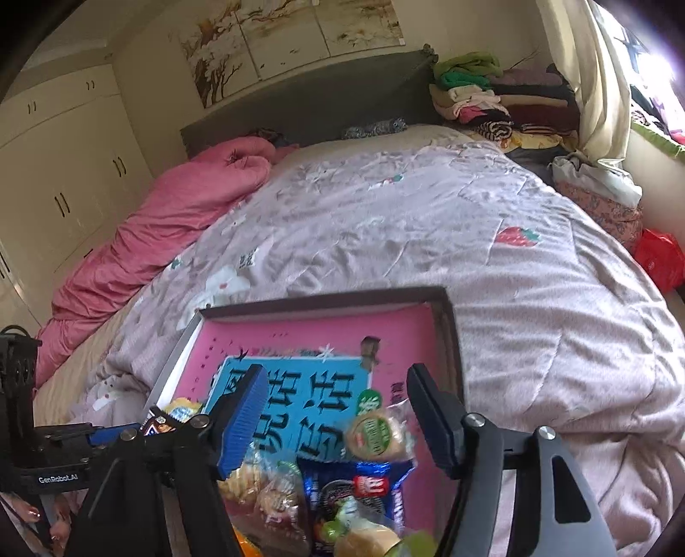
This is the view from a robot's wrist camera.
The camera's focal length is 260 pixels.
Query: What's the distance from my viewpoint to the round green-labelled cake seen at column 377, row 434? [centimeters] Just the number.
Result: 15.1
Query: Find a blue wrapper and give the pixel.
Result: column 359, row 489
